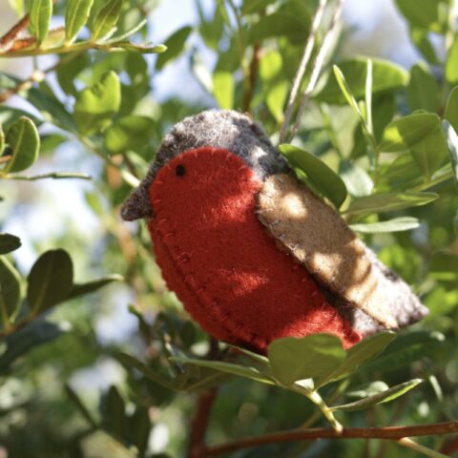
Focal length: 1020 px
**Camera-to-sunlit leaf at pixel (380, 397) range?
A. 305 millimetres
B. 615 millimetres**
A. 305 millimetres

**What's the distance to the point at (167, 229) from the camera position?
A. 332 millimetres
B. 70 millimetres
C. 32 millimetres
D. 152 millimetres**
A. 332 millimetres

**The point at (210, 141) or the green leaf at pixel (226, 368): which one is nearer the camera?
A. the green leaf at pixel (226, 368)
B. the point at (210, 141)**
A. the green leaf at pixel (226, 368)

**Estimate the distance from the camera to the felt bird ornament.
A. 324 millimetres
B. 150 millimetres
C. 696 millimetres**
A. 324 millimetres

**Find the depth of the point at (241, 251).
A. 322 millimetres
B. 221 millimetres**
A. 322 millimetres

